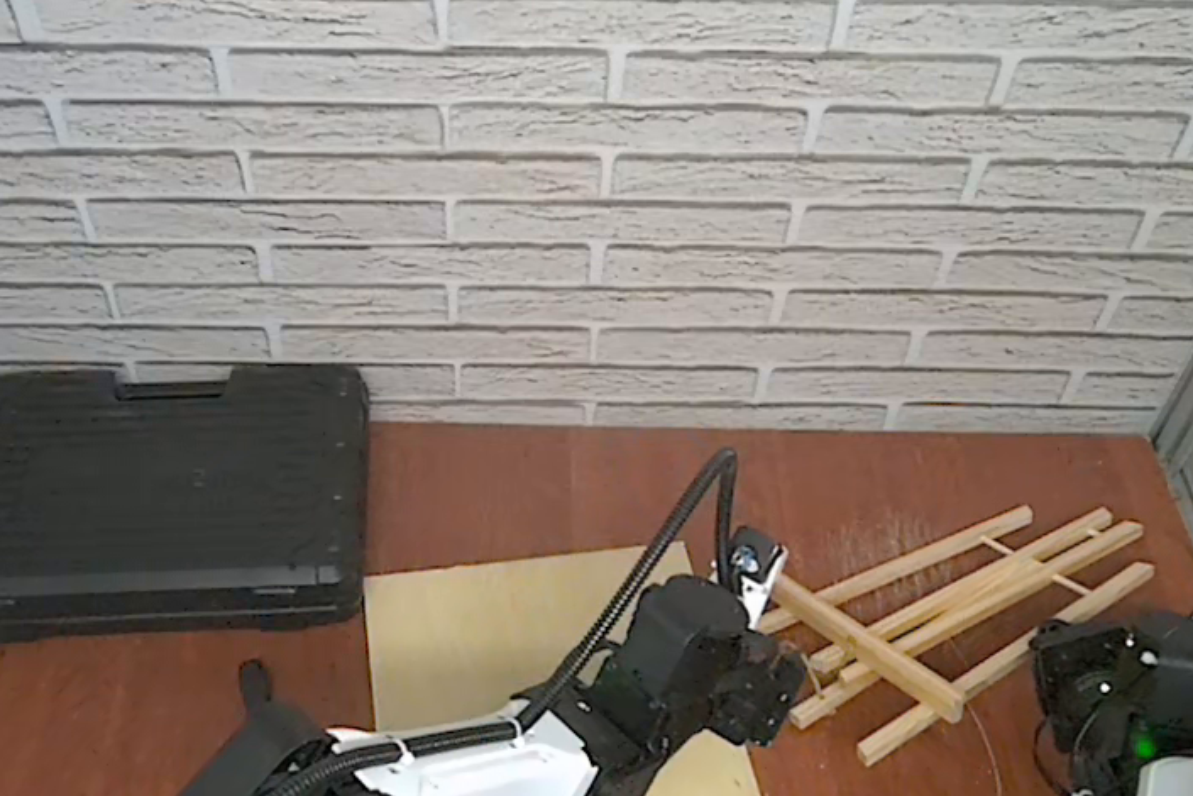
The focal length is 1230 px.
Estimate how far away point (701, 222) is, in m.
1.087
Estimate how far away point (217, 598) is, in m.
1.043
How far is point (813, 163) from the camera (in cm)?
104.4
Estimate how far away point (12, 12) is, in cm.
93.8
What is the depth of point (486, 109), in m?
1.006
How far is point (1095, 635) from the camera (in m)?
0.912
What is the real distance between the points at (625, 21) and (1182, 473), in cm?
75.3
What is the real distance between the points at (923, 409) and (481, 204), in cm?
50.4
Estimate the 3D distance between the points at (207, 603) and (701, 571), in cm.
43.9
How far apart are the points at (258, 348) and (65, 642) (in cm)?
33.5
